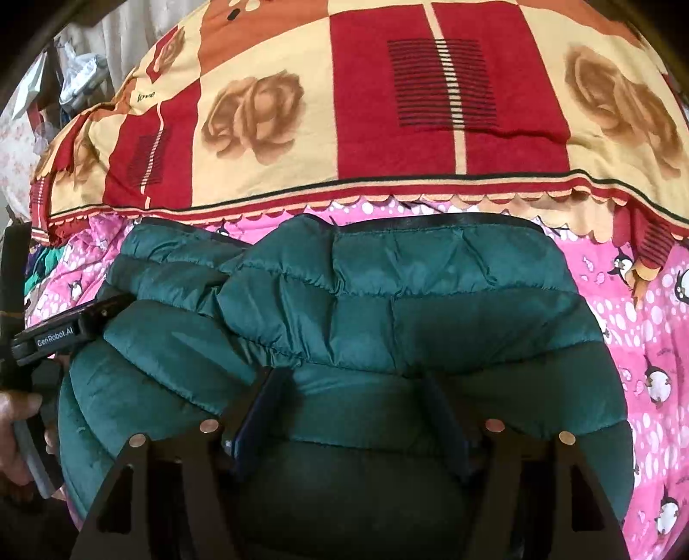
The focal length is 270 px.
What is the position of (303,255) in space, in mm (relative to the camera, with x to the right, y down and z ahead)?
(-25, -28, 148)

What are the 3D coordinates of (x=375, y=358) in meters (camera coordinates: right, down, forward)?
(0.012, 0.024, 0.117)

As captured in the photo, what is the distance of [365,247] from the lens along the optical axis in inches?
6.12

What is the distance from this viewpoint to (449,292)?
0.132 meters

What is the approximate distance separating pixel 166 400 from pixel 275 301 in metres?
0.081

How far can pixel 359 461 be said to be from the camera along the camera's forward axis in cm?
9.3

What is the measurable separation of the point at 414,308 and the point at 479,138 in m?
0.235

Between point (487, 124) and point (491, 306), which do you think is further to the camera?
point (487, 124)

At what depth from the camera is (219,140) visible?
32.6cm

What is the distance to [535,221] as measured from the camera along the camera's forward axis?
0.766 feet

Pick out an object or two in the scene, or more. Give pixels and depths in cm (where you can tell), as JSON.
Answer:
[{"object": "jacket", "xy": [409, 293], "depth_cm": 13.5}, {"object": "pink sheet", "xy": [646, 345]}]

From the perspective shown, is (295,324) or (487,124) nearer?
(295,324)

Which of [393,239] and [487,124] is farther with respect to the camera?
[487,124]

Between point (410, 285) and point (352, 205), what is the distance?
210mm

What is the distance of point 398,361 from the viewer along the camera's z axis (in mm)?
117

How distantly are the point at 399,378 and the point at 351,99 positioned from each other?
0.310 meters

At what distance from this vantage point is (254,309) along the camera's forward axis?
0.129 metres

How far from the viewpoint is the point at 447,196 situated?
26.6cm
